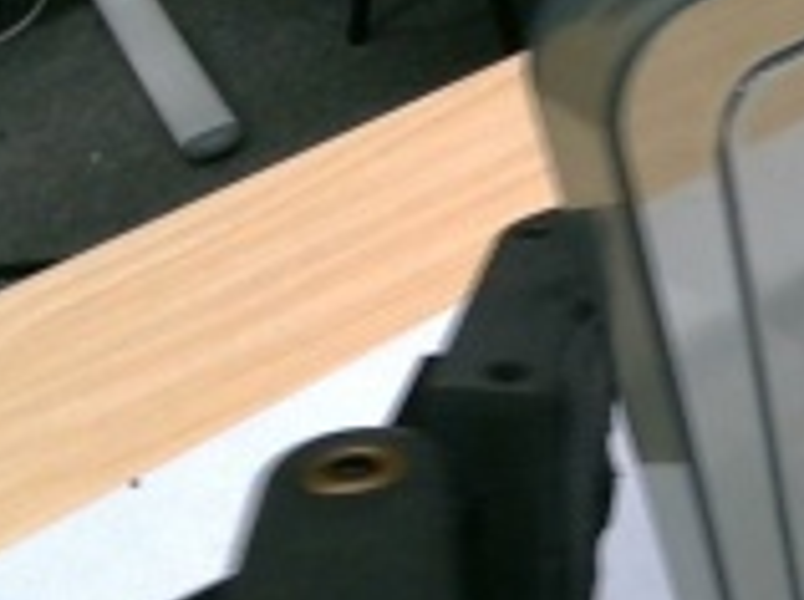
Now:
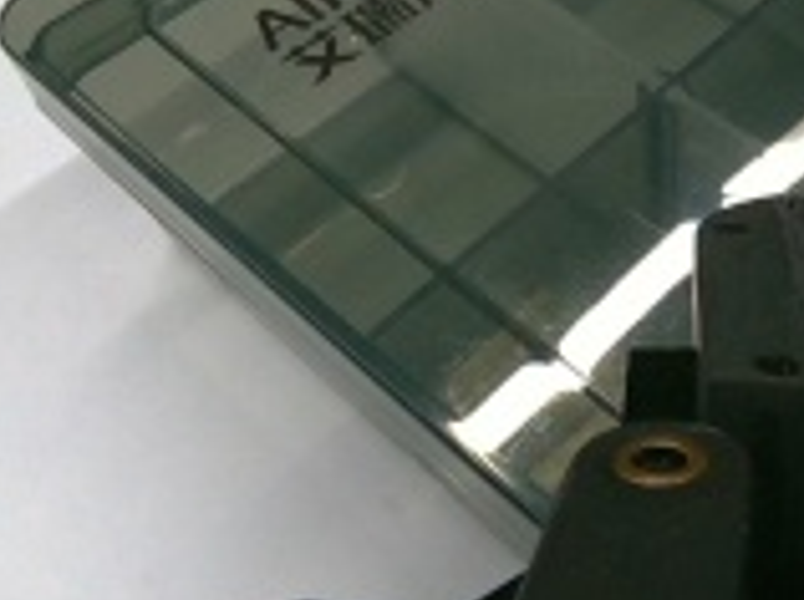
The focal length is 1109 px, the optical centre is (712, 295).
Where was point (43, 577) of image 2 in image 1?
out of view
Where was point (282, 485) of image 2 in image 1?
out of view
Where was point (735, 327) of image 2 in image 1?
on the gripper
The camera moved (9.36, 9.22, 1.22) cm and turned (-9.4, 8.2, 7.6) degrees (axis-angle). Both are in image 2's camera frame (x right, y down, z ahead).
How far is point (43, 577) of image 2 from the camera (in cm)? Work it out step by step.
Same point in image 1: out of view, so can't triangulate
Estimated depth: about 14.6 cm
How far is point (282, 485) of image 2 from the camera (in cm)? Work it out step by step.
Same point in image 1: out of view, so can't triangulate
Estimated depth: about 15.3 cm
